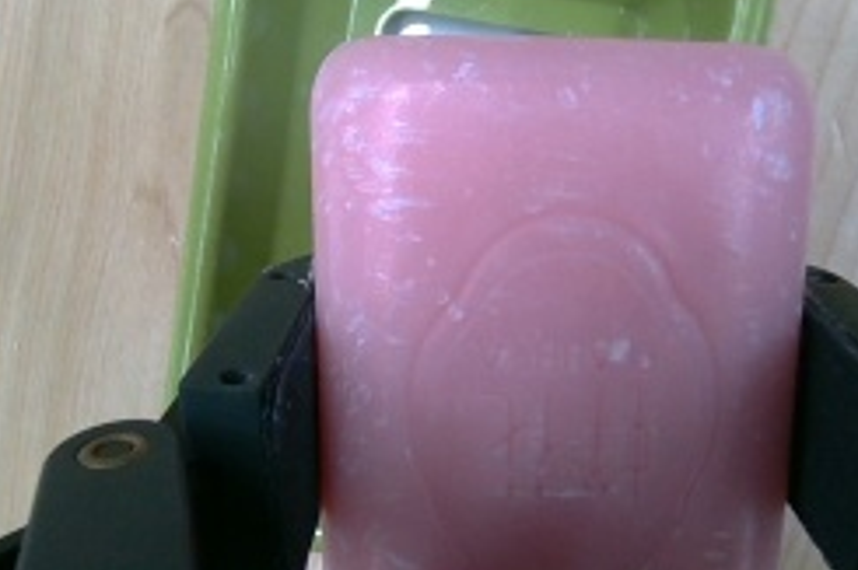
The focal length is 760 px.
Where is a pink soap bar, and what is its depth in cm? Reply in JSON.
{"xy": [562, 183], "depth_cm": 6.5}
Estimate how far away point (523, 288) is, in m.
0.07
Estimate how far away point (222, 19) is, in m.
0.13
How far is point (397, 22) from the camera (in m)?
0.14
